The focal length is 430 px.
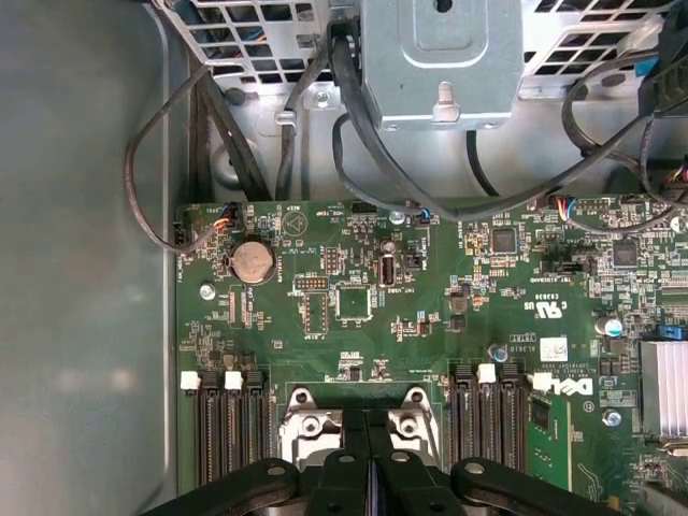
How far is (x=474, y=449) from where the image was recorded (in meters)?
0.202

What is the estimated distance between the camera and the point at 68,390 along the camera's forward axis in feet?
0.452

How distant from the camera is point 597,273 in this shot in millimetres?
204

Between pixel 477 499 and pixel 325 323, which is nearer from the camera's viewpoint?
pixel 477 499

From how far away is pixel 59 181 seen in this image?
0.136m

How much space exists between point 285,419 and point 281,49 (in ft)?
0.559

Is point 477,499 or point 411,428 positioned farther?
point 411,428

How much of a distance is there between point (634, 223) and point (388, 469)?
17.9 cm

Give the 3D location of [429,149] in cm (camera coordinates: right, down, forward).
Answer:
(4.6, -5.9, 22.3)

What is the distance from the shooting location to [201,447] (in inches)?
8.16

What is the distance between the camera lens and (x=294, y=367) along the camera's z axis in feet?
0.687

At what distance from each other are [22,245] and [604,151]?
0.225m

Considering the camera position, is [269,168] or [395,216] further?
[269,168]

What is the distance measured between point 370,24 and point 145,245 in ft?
0.430

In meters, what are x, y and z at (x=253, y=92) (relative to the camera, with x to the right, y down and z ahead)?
(-0.048, -0.092, 0.230)

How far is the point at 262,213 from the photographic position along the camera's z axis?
0.698 feet

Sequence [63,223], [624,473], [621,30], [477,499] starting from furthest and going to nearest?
1. [624,473]
2. [621,30]
3. [63,223]
4. [477,499]

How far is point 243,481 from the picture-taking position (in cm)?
10.1

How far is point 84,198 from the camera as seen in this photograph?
0.148 metres

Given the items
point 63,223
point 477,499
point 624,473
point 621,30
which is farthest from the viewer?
point 624,473

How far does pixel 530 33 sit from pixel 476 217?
8.0 centimetres

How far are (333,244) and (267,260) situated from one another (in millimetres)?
33

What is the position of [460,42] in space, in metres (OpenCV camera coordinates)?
(0.036, -0.067, 0.129)
